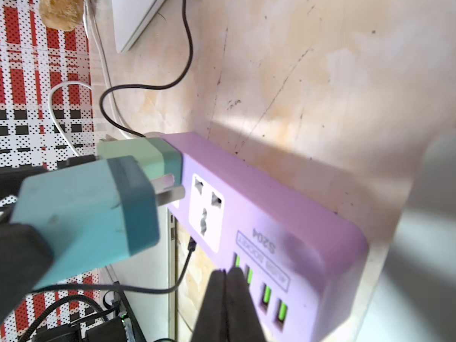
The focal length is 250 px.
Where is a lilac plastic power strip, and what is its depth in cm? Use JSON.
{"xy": [298, 251], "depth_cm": 9.8}
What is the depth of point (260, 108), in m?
0.152
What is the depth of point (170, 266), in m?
0.259
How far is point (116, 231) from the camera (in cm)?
9.1
